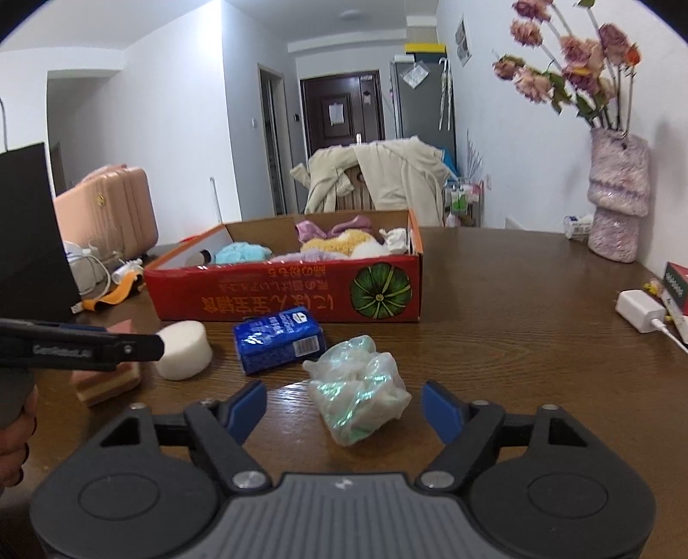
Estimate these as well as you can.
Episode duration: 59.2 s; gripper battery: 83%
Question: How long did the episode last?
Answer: The episode lasted 59.2 s.

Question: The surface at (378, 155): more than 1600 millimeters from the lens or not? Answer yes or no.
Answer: No.

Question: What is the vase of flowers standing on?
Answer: The vase of flowers is standing on the brown wooden table.

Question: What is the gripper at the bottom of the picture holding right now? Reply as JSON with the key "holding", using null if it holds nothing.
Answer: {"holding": null}

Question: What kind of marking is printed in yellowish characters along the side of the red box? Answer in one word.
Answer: Text

